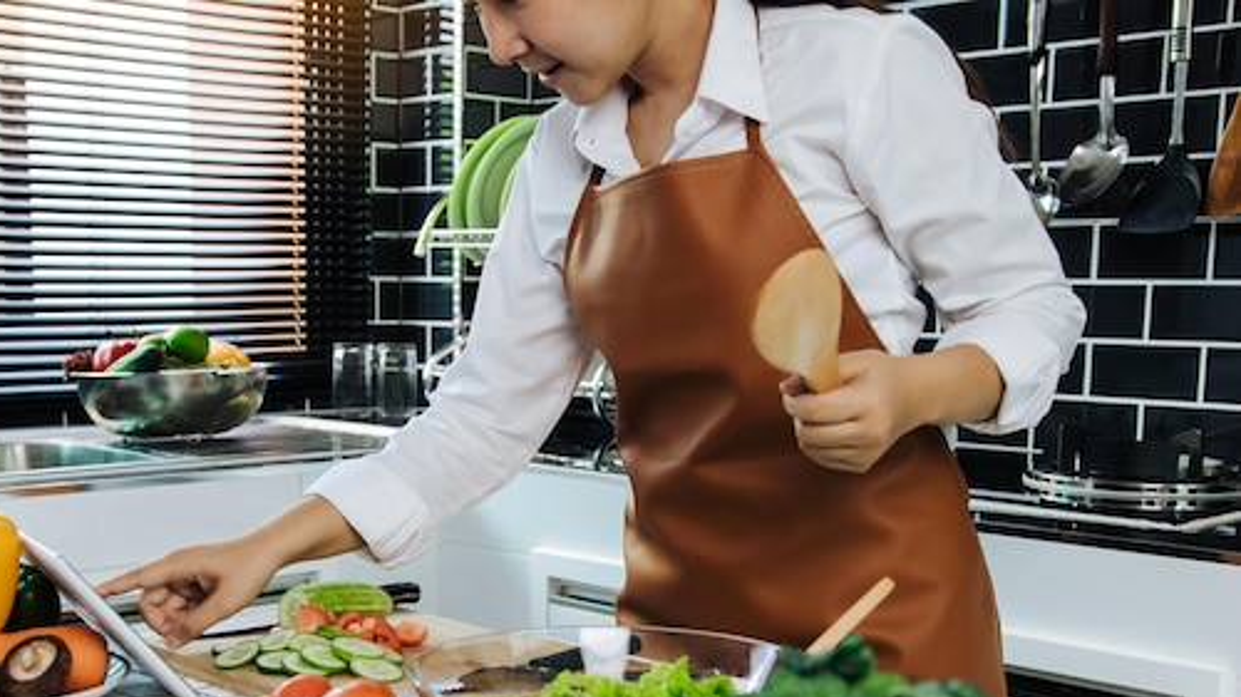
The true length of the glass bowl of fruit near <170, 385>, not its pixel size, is 0.8 feet.
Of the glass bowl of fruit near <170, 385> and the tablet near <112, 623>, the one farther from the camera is the glass bowl of fruit.
